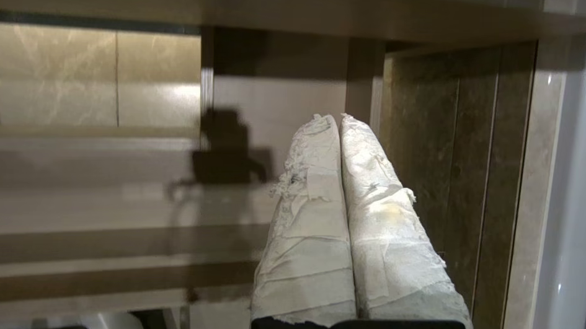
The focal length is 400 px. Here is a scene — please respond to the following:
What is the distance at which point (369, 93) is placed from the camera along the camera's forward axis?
65.3 centimetres

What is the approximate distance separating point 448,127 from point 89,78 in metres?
0.745

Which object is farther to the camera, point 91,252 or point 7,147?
point 91,252

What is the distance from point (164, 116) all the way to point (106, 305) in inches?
19.33

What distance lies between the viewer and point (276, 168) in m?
0.748

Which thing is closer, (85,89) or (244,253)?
(244,253)

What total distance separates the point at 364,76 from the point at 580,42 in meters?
0.303

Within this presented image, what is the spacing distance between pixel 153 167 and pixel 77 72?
0.351 meters

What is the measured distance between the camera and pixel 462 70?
1.964 feet

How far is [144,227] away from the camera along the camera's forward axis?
0.712 m

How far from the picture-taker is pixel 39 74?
2.803 ft

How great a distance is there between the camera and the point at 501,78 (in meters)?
0.525

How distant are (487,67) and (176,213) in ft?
1.820

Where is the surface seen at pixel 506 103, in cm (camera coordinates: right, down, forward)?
(28.3, -8.0, 51.9)

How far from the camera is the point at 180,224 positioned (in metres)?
0.726

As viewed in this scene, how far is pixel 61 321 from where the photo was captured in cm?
72.4

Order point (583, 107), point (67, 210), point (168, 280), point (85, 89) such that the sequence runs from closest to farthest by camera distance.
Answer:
1. point (583, 107)
2. point (168, 280)
3. point (67, 210)
4. point (85, 89)

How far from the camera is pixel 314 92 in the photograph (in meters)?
0.735

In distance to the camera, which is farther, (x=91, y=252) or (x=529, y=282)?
(x=91, y=252)

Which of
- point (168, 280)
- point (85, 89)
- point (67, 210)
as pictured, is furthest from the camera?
point (85, 89)

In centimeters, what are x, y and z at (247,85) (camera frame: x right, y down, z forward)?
(-7.8, -13.9, 70.6)

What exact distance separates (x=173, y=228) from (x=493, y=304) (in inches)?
20.61

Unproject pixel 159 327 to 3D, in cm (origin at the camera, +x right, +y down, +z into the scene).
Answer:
(-28.2, 34.5, 86.3)
